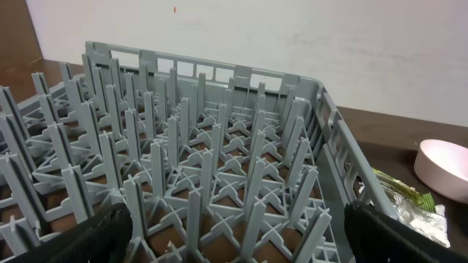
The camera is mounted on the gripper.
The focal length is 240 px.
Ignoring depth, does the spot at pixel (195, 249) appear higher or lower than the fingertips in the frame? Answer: lower
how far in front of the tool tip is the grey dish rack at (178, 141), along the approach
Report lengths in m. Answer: 0.202 meters
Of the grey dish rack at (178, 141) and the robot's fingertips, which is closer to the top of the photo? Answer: the grey dish rack at (178, 141)
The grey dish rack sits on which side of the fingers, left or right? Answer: left
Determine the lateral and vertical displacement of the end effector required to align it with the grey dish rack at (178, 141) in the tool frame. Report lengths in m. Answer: left 0.075 meters, down 0.075 meters
